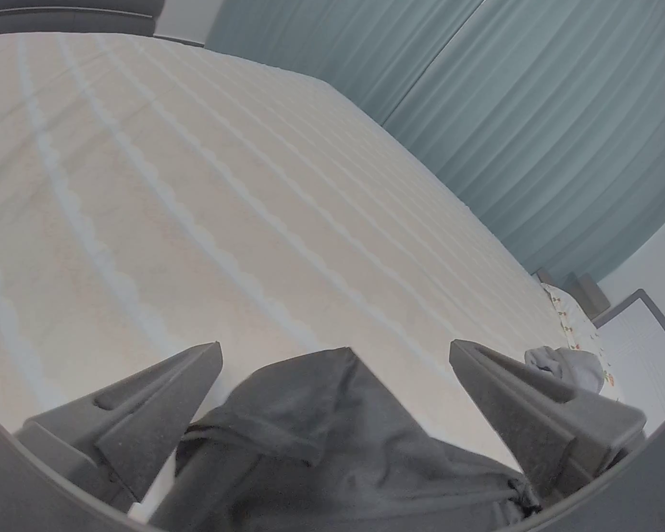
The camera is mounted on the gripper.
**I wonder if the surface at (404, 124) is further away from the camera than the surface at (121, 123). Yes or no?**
Yes

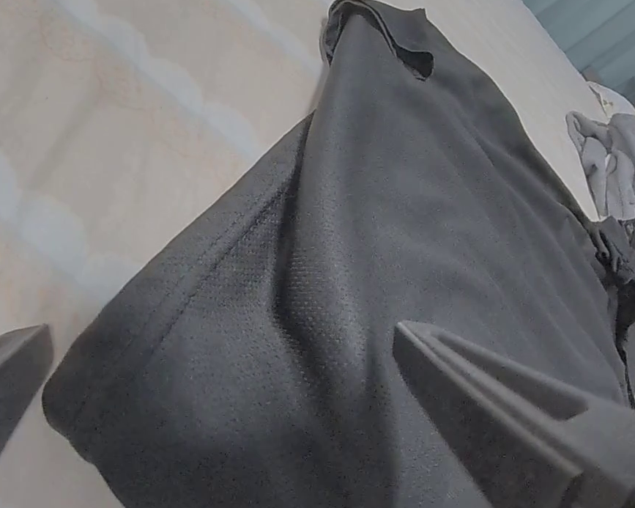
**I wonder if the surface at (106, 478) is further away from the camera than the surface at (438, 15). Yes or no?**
No

